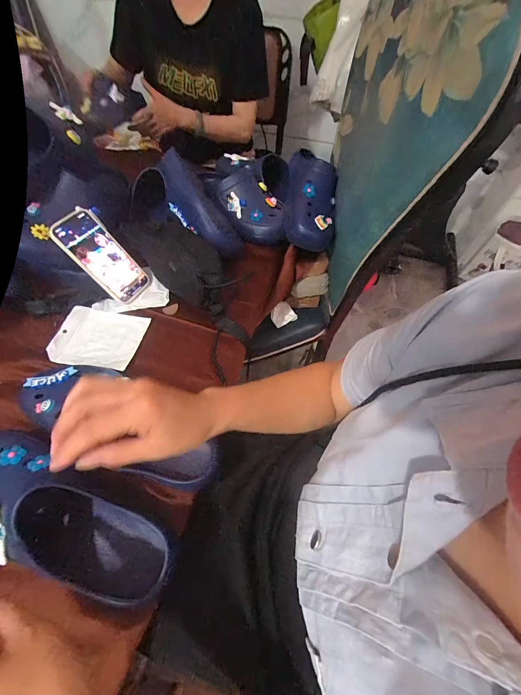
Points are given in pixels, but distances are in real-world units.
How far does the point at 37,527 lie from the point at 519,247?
5.922 feet

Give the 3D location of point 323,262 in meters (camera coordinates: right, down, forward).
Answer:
(0.155, -0.209, 0.702)

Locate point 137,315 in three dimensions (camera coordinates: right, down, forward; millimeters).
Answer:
(-234, -60, 539)

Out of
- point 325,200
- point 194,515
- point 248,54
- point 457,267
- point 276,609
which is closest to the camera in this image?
point 276,609

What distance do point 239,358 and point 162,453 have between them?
283 mm

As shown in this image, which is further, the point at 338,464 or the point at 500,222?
the point at 500,222

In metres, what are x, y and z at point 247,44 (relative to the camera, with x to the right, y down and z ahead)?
(-0.041, -0.952, 0.895)

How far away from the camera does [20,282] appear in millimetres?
498

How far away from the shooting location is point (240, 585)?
1.185 ft

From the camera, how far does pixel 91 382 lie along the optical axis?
24.7cm

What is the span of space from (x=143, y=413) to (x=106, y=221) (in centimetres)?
47.3

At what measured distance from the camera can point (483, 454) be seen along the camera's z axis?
0.15 meters

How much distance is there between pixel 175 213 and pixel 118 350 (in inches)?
12.40

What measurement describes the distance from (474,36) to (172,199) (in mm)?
515

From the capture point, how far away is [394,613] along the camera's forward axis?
0.18 metres

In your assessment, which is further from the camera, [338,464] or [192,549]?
[192,549]

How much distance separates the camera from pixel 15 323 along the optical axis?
50.6cm

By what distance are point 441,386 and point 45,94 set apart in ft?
6.83

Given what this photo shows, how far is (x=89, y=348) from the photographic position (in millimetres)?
502

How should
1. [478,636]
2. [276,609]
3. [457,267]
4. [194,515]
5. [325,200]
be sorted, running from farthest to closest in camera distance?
[457,267] > [325,200] > [194,515] > [276,609] > [478,636]

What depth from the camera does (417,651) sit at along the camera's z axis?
0.16 meters

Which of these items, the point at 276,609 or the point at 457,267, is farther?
the point at 457,267

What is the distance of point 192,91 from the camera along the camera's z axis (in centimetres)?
84.5
